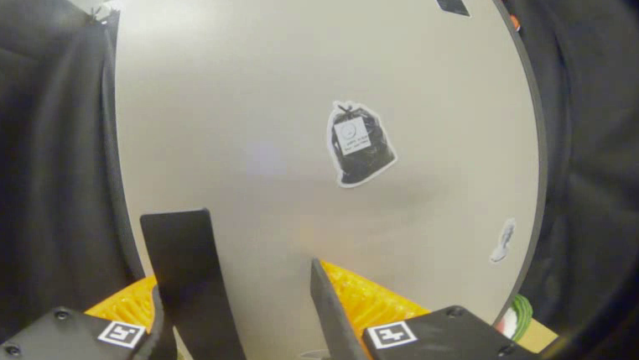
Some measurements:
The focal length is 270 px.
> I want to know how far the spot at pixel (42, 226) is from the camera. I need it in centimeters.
I'd estimate 39.2 centimeters.
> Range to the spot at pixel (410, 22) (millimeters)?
179 millimeters, roughly.
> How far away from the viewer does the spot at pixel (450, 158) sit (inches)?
7.2 inches, roughly.
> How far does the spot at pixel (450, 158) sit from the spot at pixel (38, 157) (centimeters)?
It comes to 79.0 centimeters.
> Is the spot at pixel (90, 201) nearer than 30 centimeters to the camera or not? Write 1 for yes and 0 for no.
0
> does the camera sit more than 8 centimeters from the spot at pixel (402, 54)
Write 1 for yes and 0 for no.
1
